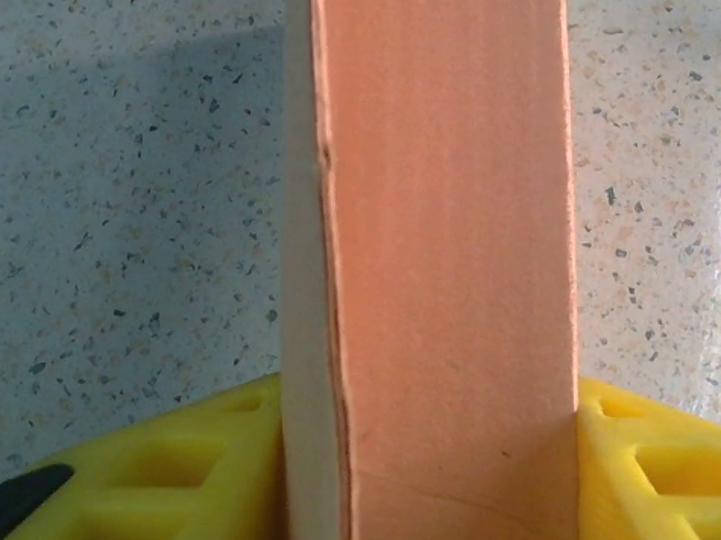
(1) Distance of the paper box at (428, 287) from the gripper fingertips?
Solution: 31 millimetres.
